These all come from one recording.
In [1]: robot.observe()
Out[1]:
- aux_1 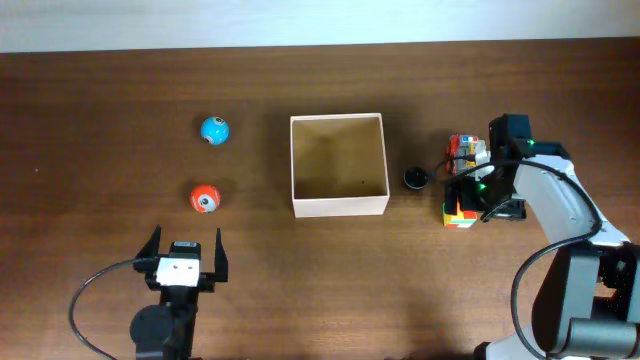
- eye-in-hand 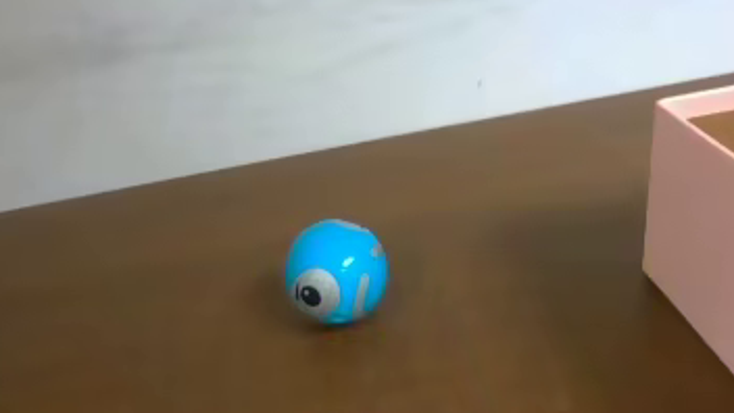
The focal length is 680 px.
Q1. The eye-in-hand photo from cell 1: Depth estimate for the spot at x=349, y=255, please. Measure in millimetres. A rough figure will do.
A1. It's about 371 mm away.

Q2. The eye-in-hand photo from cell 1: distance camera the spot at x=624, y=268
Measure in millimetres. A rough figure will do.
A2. Around 404 mm.

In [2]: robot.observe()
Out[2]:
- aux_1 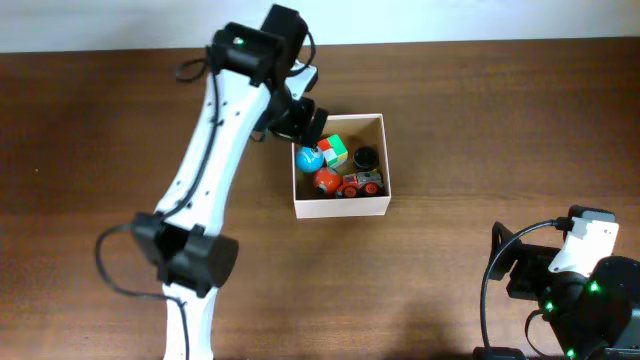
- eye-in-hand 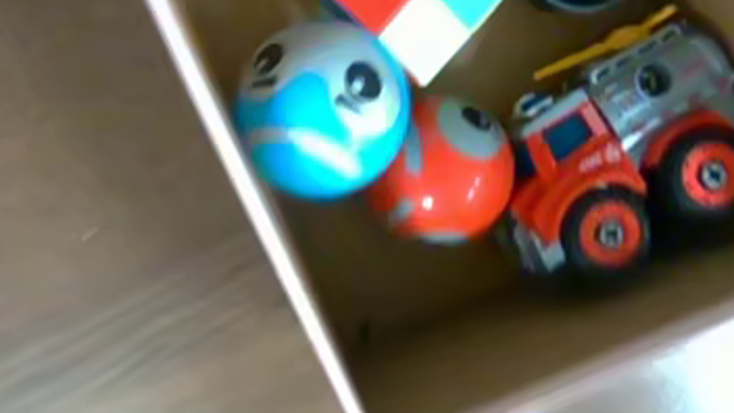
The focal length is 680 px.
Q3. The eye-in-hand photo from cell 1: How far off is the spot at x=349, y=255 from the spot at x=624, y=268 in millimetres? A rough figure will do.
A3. Close to 163 mm.

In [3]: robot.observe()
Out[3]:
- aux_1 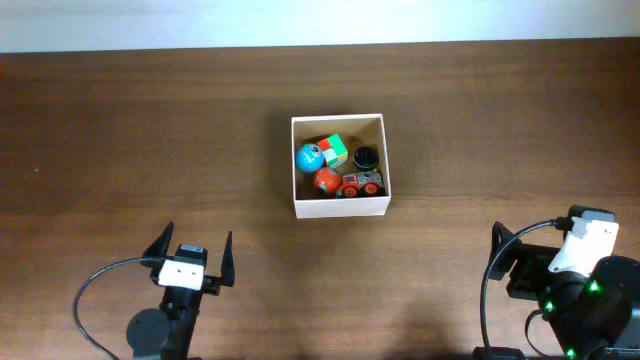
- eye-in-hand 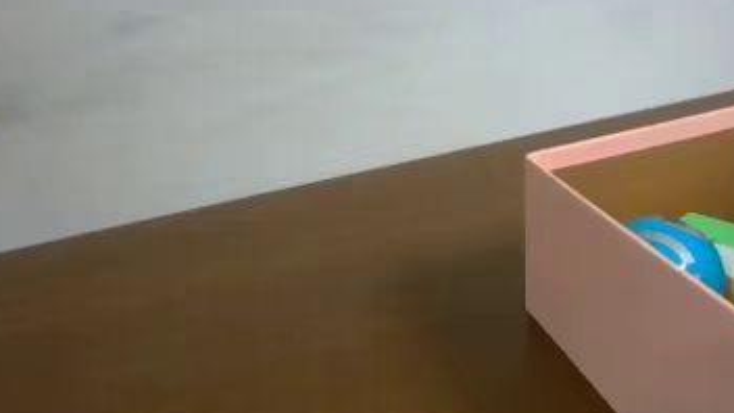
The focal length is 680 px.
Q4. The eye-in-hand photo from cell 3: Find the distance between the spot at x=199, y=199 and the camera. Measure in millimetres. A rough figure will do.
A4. 623 mm, roughly.

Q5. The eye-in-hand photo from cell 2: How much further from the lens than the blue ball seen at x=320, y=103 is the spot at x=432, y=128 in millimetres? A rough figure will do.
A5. Roughly 38 mm.

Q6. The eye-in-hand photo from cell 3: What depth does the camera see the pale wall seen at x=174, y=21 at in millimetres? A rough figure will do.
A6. 560 mm or so.

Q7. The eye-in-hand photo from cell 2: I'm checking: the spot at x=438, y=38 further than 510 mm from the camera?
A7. No

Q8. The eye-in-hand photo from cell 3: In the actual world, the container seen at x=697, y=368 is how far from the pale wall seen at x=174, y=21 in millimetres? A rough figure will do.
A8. Looks like 465 mm.

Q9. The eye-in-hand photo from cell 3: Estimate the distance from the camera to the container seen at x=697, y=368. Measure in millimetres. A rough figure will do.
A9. About 261 mm.

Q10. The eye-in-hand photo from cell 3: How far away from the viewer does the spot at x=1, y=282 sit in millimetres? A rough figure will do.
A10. Close to 538 mm.

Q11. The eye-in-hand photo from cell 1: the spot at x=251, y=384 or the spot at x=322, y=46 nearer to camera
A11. The spot at x=251, y=384 is the nearer one.

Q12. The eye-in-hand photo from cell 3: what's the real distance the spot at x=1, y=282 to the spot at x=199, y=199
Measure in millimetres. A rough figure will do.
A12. Roughly 183 mm.

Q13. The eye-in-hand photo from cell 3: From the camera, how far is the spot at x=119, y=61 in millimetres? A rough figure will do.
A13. It's about 562 mm away.

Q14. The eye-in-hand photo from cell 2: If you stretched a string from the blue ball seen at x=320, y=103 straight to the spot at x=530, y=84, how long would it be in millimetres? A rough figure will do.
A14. Roughly 127 mm.

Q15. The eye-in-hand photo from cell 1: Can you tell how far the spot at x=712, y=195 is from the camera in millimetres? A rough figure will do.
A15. The spot at x=712, y=195 sits about 313 mm away.

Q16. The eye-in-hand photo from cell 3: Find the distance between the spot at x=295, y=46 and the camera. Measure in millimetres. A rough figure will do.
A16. 593 mm or so.

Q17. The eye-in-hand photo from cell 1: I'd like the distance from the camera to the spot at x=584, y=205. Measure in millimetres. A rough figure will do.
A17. 470 mm.

